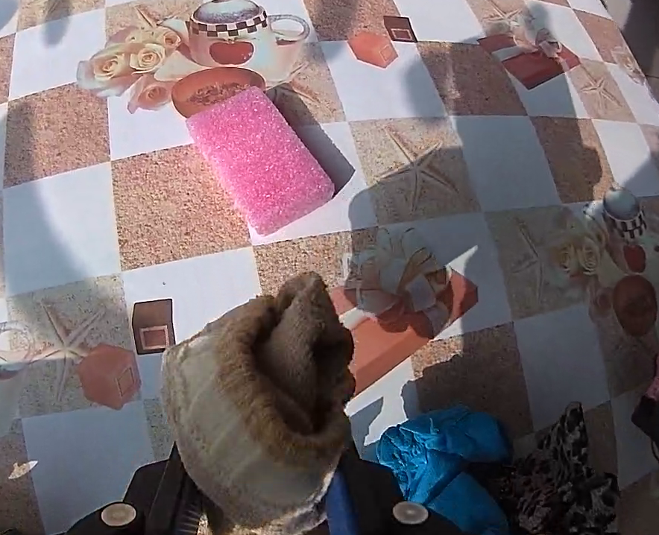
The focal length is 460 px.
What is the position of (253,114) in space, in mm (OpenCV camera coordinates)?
(-36, -77, 218)

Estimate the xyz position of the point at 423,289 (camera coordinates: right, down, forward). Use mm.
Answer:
(49, 11, 233)

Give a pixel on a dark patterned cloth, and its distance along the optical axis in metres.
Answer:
(571,483), 0.148 metres

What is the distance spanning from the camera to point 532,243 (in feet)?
0.839

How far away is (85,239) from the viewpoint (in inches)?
8.14

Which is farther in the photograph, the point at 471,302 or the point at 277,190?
the point at 471,302

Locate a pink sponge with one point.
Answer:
(262,158)

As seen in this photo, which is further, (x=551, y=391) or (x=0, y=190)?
(x=551, y=391)

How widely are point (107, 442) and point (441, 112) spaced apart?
0.856ft

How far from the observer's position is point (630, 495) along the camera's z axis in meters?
0.228

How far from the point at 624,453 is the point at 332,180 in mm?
250

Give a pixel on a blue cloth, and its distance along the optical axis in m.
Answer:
(452,460), 0.183 m

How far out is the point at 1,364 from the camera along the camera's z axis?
18.1 centimetres

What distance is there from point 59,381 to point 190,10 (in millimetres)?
238

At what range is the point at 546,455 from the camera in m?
0.171

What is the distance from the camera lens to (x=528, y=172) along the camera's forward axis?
10.58 inches

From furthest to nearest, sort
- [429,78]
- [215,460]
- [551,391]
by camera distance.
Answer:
1. [429,78]
2. [551,391]
3. [215,460]

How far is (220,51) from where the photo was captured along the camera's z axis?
0.250 metres

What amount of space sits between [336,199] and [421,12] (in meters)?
0.171

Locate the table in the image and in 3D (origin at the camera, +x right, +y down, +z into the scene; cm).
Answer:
(65, 176), at (-13.9, -5.2, 21.3)

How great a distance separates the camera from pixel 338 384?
0.103 meters
